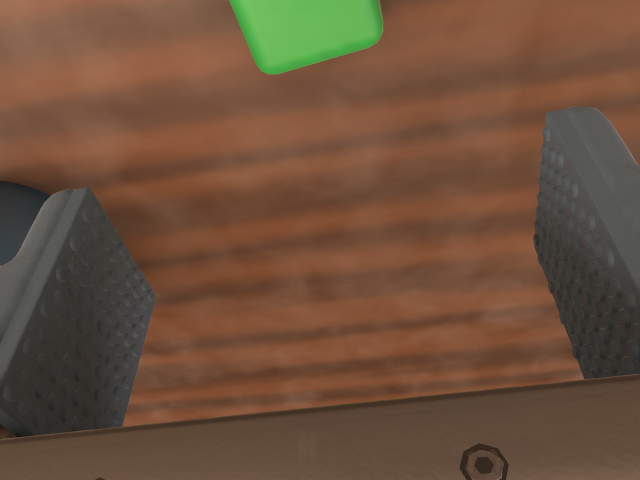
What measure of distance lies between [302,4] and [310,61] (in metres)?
0.024

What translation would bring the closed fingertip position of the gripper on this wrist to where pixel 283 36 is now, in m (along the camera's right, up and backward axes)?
(-0.015, 0.074, -0.093)

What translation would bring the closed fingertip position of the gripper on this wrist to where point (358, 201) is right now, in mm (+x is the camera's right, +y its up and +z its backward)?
(22, 18, -211)

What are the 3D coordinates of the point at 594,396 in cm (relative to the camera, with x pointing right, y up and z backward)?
(3.0, -1.7, -6.2)

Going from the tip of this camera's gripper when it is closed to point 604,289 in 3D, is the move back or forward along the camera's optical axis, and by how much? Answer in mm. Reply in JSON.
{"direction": "back", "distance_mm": 38}

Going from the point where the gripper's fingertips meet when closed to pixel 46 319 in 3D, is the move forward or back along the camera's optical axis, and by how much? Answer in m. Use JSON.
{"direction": "back", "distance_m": 0.028}

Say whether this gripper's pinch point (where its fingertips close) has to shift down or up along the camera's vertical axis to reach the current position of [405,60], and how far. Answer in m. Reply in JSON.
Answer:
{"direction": "up", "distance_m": 0.082}

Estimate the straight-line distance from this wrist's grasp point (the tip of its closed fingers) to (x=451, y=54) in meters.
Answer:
0.180

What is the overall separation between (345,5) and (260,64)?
0.042 m

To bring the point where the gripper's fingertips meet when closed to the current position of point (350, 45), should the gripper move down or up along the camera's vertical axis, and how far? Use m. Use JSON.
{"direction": "up", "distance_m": 0.071}

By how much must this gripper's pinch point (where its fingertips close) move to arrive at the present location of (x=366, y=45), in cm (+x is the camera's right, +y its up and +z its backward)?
(1.8, 7.2, -9.7)

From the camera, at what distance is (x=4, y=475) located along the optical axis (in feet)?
0.228

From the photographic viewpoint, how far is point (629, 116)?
30.1cm

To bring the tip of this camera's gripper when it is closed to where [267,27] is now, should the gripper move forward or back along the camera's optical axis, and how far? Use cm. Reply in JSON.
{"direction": "forward", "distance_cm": 9.1}

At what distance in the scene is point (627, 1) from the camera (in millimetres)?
259

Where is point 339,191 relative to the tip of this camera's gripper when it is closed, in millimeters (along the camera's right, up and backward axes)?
(11, 23, -206)

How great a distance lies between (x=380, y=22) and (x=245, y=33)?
0.174 ft

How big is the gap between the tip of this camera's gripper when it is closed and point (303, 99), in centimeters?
17.6

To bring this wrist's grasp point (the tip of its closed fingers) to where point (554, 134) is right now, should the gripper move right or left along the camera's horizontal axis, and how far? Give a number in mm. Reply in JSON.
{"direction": "right", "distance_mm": 43}

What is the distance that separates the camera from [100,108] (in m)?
0.298
